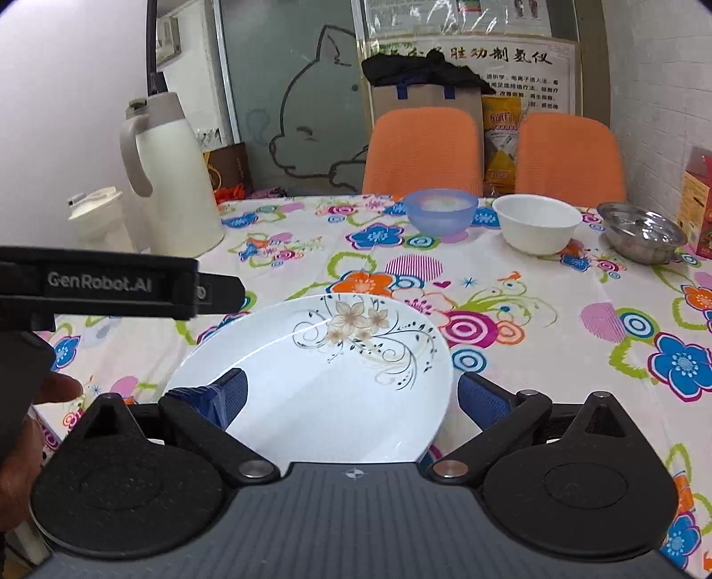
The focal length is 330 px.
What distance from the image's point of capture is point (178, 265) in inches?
4.12

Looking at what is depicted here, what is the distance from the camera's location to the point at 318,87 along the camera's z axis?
53.06 inches

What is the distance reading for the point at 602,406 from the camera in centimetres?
7.2

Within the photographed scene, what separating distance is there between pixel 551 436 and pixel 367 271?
29.0 cm

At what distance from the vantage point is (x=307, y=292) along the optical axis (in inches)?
13.16

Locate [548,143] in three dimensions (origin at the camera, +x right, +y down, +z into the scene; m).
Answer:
(0.546, -0.427, 0.769)

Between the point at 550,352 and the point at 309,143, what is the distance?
1.575 metres

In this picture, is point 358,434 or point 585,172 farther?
point 585,172

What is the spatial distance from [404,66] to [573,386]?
4.020 feet

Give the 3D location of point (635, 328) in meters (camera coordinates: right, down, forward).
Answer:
(0.251, 0.033, 0.221)

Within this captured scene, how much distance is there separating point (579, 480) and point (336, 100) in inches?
63.83

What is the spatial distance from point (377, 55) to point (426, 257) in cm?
113.4

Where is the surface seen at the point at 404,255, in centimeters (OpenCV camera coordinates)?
(5.4, -4.3, 38.0)

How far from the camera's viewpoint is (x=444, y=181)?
0.882m

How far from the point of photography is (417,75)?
3.298 ft

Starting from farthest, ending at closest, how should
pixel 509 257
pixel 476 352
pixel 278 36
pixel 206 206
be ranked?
pixel 278 36
pixel 206 206
pixel 509 257
pixel 476 352

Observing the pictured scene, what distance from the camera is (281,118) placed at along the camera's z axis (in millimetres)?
1488

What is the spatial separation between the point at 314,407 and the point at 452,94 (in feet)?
3.953

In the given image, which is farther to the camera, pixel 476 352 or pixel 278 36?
pixel 278 36

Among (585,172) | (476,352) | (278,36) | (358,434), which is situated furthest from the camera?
(278,36)

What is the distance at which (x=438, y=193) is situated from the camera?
17.53 inches

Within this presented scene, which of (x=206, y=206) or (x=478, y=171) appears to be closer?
(x=206, y=206)

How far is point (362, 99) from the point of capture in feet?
4.351
